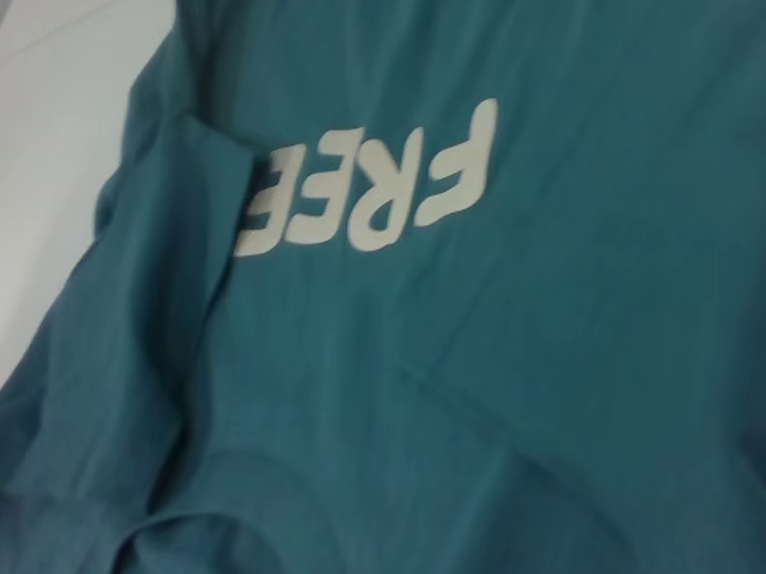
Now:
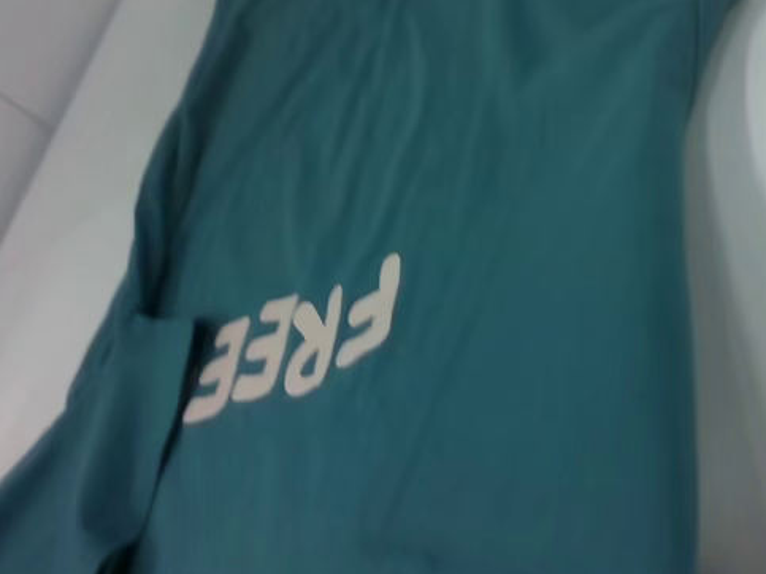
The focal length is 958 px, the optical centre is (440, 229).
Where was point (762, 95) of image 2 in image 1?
out of view
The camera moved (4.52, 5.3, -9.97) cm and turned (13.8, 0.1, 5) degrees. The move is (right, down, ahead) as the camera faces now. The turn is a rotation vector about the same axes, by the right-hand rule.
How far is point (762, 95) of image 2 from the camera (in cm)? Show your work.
Same point in image 1: out of view, so can't triangulate
Depth ≈ 31.0 cm
